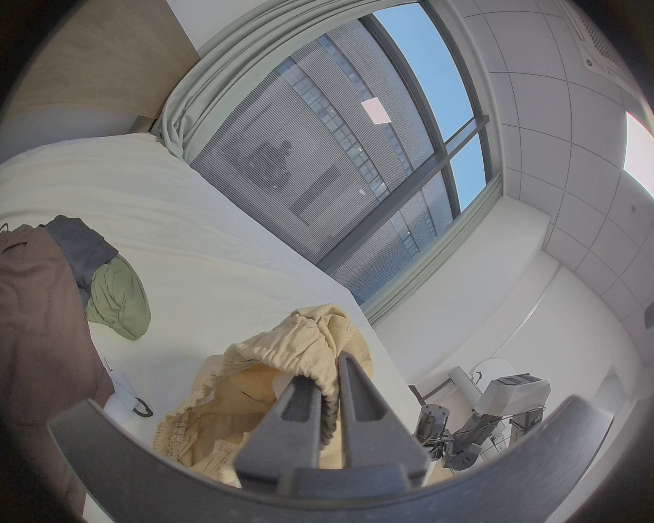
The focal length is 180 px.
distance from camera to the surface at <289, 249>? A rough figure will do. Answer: 1.2 m
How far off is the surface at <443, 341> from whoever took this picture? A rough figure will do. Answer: 1.7 m
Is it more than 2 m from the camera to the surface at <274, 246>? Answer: No
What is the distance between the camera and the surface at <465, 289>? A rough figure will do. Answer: 1.8 m
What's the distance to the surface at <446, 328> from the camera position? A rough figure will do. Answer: 1.7 m
